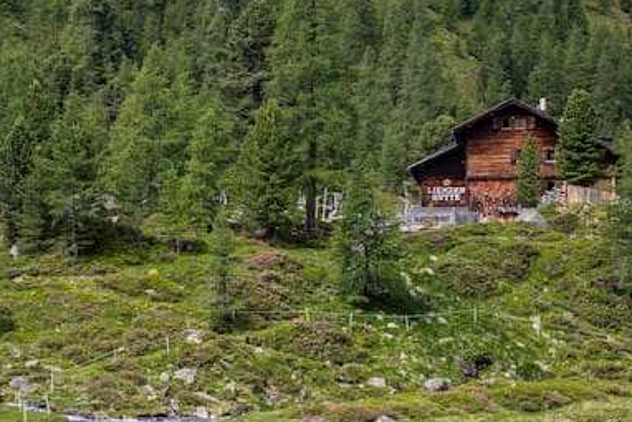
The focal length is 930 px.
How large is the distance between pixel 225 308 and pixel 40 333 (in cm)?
1278

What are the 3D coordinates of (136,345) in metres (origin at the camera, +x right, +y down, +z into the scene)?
(-11.60, 8.68, 59.09)

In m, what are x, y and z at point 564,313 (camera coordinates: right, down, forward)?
(18.50, 7.71, 71.59)

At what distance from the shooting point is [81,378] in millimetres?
55158

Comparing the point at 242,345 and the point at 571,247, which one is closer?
the point at 242,345

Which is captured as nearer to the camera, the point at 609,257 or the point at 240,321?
the point at 240,321

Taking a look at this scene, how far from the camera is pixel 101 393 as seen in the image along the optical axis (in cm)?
5321

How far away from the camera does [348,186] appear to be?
6805 centimetres

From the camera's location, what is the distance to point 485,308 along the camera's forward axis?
70.0 meters

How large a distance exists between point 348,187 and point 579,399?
22.0 m

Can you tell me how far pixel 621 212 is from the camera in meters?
74.5

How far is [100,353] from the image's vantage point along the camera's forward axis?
58538 mm

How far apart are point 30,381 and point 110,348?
19.0 feet

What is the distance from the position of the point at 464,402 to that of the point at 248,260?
2428 cm

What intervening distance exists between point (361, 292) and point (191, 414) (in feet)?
64.2

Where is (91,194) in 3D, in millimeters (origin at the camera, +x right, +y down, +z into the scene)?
(-18702, -1378, 76107)

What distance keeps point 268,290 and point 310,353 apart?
360 inches

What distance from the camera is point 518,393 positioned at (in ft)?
181

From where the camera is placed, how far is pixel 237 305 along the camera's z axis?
2459 inches

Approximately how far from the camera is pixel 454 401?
5337 centimetres

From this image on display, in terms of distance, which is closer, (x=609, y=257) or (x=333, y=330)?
(x=333, y=330)
